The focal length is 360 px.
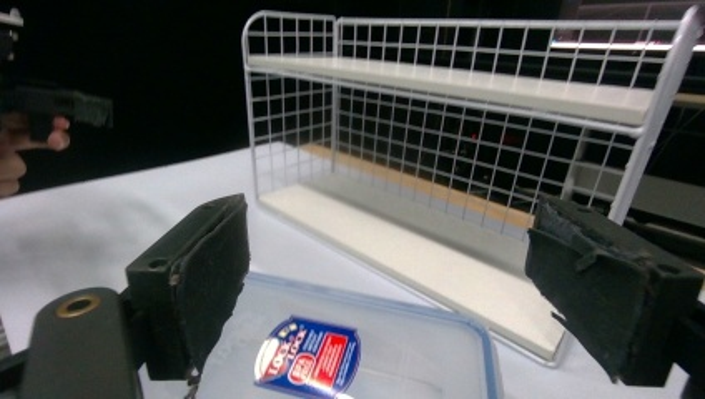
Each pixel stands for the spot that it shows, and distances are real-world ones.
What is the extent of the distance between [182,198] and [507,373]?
460 mm

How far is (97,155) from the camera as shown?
58.9 cm

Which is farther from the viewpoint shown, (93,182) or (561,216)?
(93,182)

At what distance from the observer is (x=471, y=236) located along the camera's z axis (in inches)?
17.17

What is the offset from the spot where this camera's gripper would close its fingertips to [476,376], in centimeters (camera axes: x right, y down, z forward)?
(5.6, 8.7, 7.6)

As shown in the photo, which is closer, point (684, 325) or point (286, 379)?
point (684, 325)

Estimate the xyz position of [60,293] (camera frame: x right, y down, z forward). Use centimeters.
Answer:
(-26.4, 8.6, 32.5)

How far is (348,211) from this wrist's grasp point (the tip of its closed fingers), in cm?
36.7

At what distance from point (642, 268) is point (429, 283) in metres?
0.296

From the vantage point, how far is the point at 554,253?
85 millimetres

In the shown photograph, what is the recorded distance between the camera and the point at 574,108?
0.224 meters

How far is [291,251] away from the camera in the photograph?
41.1 cm

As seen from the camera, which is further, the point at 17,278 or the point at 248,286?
the point at 17,278

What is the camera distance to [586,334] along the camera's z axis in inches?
2.97

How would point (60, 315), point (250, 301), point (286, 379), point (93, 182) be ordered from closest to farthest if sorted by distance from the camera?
point (60, 315) → point (286, 379) → point (250, 301) → point (93, 182)

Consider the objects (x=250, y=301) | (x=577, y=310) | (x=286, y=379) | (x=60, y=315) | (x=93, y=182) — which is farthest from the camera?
(x=93, y=182)

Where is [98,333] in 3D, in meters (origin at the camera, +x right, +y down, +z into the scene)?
(-0.035, 0.019, 0.050)

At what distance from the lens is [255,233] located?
443 millimetres

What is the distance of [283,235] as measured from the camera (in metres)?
0.444

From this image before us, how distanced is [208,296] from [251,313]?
0.548 ft

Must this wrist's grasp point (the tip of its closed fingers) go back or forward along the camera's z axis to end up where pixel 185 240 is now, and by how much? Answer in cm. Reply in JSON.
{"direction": "back", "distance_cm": 4.6}

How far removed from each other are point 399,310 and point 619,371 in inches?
6.80

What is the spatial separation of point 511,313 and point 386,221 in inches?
7.34

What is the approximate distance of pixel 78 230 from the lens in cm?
42.6

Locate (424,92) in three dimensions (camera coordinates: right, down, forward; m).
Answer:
(0.062, -0.091, 0.308)

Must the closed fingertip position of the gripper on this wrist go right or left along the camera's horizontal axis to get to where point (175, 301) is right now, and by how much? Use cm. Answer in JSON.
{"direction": "left", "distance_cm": 3.8}

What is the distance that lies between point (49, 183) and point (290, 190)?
1.223ft
